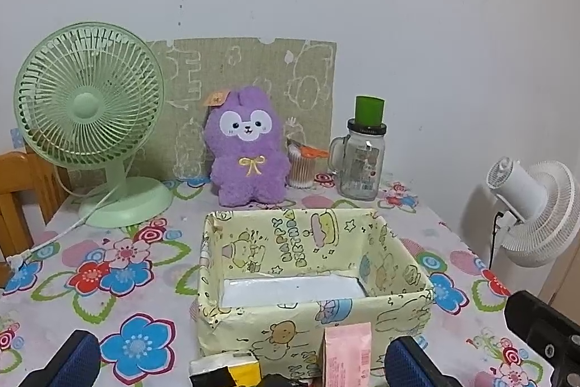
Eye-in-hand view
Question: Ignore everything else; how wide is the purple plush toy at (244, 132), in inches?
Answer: Approximately 4.9 in.

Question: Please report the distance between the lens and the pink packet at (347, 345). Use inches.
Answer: It's roughly 9.9 in from the lens.

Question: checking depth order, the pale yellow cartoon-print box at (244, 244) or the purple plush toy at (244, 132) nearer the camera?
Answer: That would be the pale yellow cartoon-print box.

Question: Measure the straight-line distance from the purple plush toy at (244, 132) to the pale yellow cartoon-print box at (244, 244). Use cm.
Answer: I get 26.2 cm.

